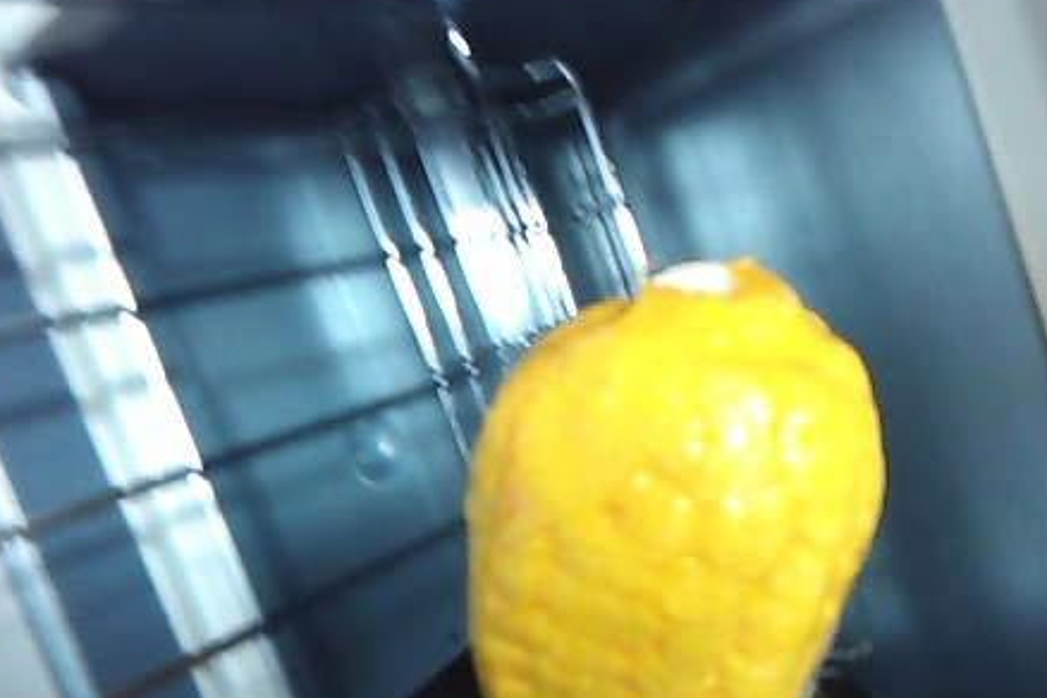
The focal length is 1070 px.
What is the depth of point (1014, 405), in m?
0.281
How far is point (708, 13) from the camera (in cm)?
26.7
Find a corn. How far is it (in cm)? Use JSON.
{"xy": [680, 467], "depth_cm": 8.8}
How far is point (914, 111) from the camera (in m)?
0.267
